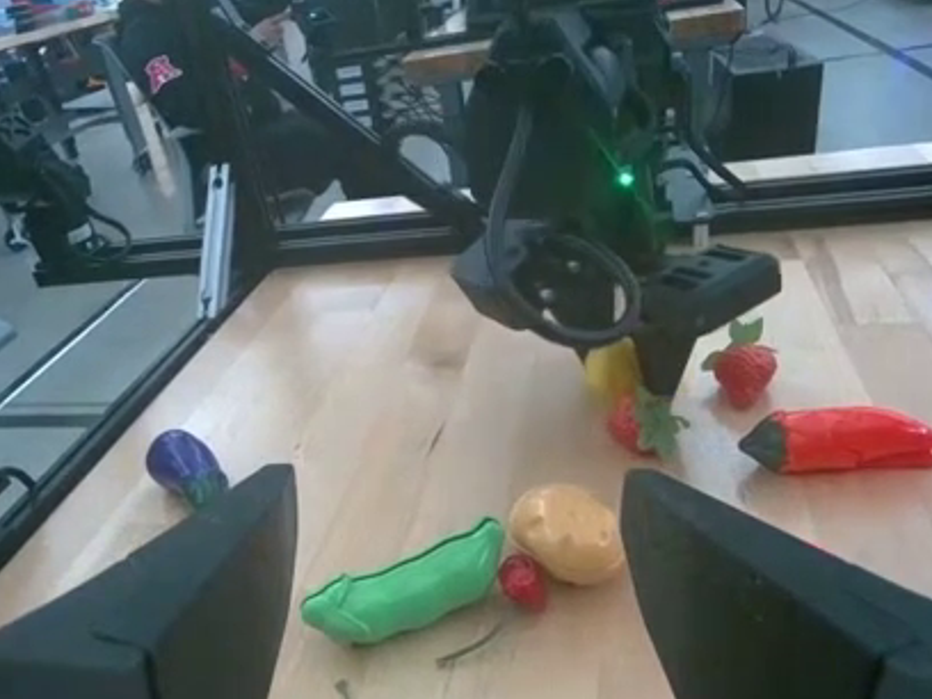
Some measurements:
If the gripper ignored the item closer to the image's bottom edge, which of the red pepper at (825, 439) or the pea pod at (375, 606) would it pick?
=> the red pepper
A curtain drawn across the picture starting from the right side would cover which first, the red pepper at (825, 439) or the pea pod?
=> the red pepper
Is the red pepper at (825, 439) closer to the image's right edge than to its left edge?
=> yes
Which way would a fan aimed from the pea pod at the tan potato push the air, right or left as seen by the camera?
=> right
